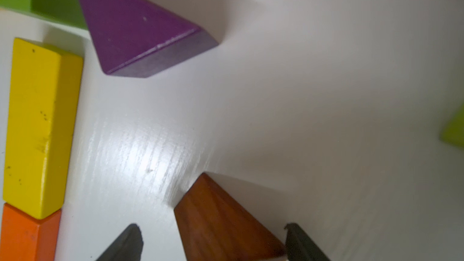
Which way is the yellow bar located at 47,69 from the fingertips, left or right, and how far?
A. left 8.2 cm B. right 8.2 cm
A.
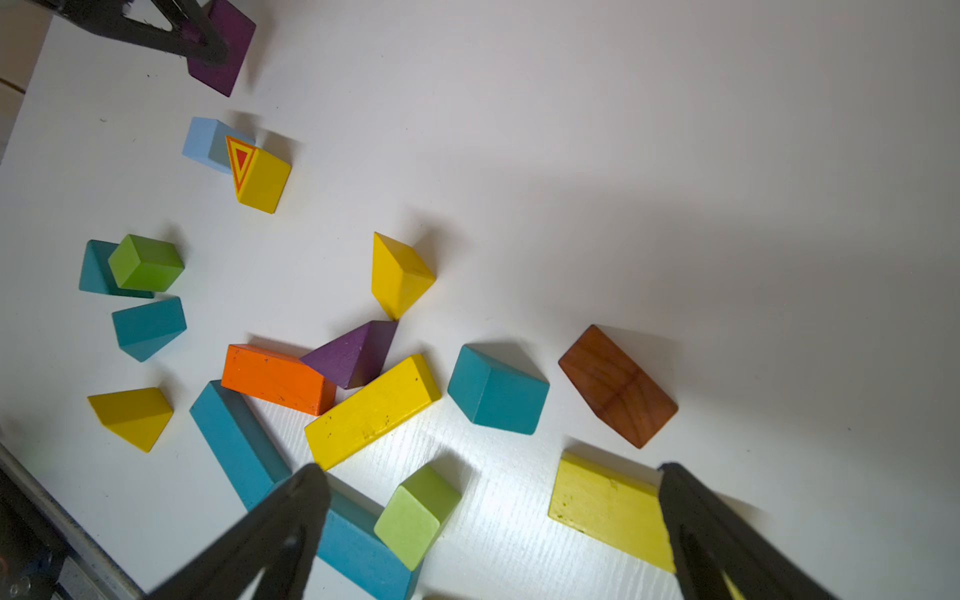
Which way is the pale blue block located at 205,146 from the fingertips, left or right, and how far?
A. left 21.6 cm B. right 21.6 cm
A.
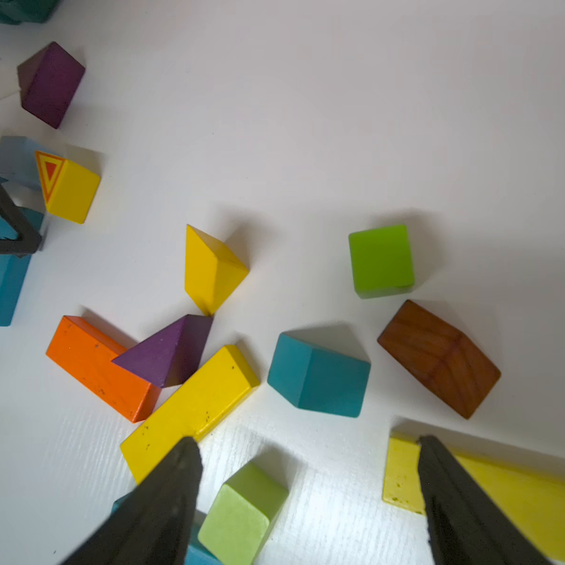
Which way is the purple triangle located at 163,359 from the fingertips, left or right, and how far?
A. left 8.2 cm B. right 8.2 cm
A.
